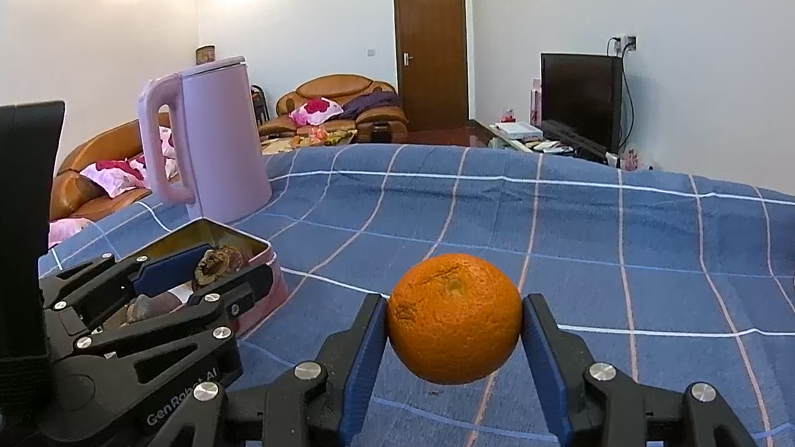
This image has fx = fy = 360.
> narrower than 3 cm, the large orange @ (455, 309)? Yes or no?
no
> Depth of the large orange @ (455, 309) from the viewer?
10 cm
